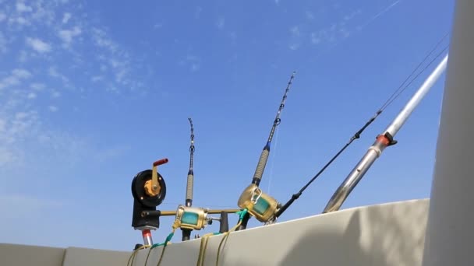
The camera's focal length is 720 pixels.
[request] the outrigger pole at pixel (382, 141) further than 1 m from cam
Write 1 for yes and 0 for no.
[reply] 1
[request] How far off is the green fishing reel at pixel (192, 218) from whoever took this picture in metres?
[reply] 2.97
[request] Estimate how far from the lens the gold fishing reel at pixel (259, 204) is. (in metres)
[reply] 2.62
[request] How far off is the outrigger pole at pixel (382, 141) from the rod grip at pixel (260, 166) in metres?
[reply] 0.64
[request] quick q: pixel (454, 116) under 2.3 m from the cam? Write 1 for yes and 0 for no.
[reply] 1
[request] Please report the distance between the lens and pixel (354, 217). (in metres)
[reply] 1.98
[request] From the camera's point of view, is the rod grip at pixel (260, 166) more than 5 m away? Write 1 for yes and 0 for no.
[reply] 0
